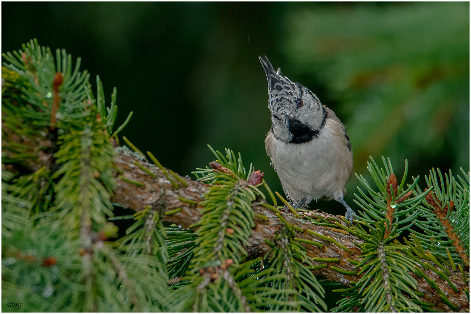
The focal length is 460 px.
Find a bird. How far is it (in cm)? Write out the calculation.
Pixel: (306, 143)
Edge pixels: (265, 56), (350, 224)
Apparent size = sqrt((350 - 265)**2 + (224 - 56)**2) = 188 px
Real size ~ 9.1 cm
Distance = focal length * real size / apparent size = 460 * 9.1 / 188 = 22.3 cm
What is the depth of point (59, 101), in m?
0.123
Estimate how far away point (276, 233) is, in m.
0.137
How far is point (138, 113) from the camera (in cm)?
28.7
